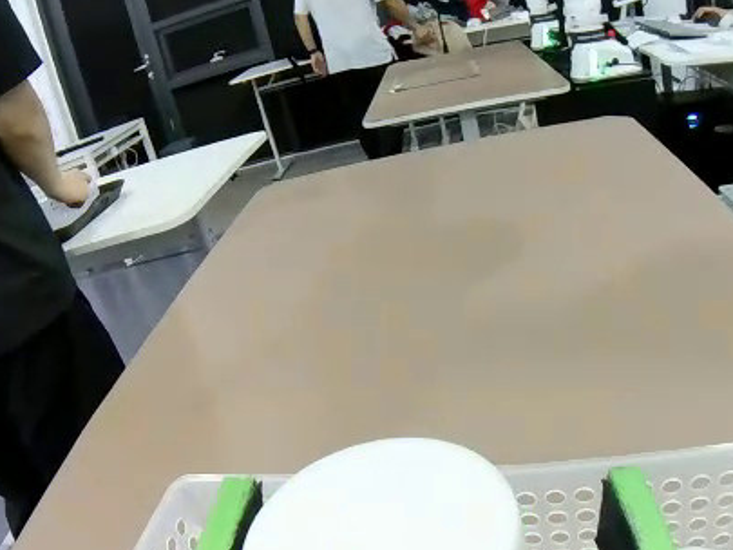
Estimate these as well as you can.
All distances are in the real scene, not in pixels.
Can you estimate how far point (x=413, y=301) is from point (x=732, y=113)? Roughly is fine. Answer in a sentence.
That's roughly 242 centimetres.
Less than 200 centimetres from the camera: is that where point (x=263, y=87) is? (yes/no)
No
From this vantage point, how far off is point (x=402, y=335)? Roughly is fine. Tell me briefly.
51 centimetres from the camera.
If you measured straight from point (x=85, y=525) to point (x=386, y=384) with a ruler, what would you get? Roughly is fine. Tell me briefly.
23 centimetres or so.
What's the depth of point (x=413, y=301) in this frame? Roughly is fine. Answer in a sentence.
I'd say 56 centimetres.
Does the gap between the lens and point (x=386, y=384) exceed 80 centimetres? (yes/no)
No
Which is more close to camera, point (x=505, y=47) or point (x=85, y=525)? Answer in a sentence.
I'd say point (x=85, y=525).
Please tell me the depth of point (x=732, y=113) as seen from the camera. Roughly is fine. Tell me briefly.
Estimated at 236 centimetres.
